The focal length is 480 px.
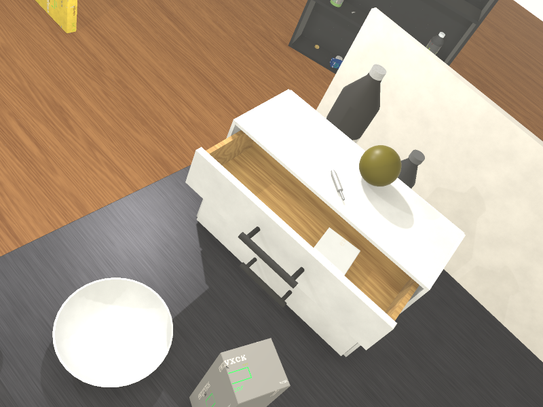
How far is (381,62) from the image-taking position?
1.210 m

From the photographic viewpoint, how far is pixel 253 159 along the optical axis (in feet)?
2.825

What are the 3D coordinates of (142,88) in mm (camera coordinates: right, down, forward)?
(-555, -497, 2086)

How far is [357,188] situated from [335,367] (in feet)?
1.108

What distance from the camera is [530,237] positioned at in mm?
1146

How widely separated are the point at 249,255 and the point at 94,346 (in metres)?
0.308

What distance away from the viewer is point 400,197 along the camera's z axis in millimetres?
800

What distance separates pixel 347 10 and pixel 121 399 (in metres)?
2.283

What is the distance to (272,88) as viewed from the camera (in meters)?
2.400

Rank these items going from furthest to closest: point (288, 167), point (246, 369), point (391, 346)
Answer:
point (391, 346) > point (288, 167) > point (246, 369)

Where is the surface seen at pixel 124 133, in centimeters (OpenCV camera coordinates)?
(-57.7, -27.6, 189.7)

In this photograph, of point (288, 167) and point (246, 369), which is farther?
point (288, 167)

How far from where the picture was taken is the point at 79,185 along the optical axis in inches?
66.30

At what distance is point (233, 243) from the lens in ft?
3.025

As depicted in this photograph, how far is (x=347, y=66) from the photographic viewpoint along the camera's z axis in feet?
4.194

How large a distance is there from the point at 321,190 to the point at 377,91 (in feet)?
1.084

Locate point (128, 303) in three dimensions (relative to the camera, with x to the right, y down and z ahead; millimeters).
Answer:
(-238, 167, 804)

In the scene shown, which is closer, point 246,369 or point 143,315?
point 246,369

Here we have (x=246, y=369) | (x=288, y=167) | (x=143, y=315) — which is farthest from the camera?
(x=143, y=315)

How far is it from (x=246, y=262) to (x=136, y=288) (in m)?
0.218

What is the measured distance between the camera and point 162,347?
2.497ft

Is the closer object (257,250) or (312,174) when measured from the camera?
(257,250)

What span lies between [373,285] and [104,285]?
1.431 ft
